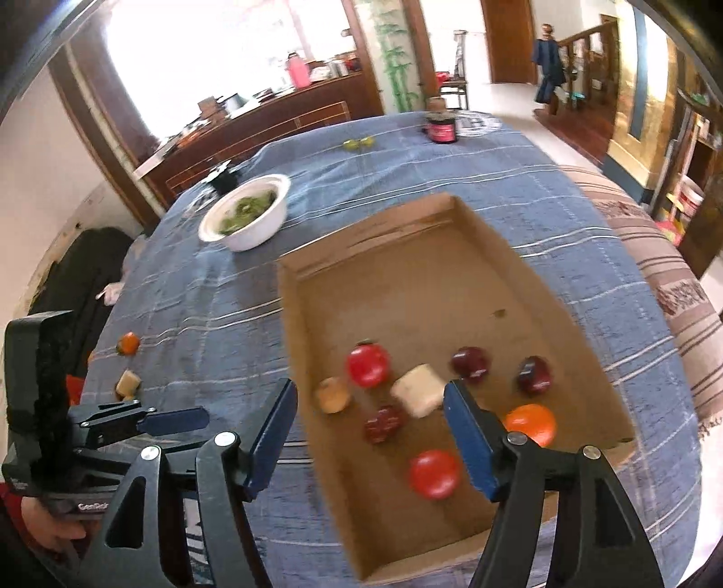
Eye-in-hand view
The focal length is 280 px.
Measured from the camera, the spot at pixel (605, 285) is 20 centimeters away.
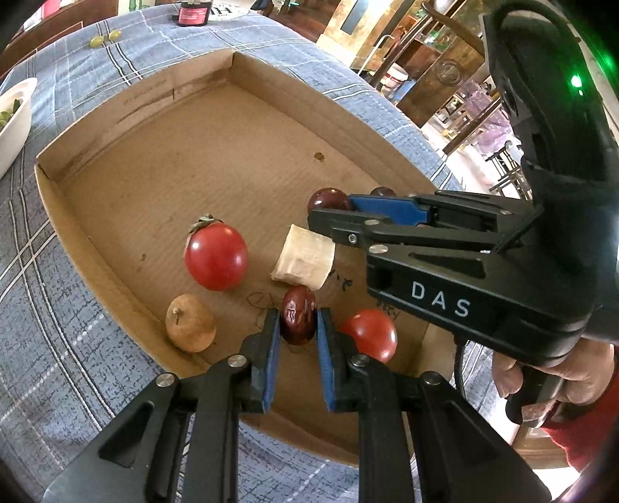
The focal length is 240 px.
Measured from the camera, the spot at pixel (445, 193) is 13 centimeters away.
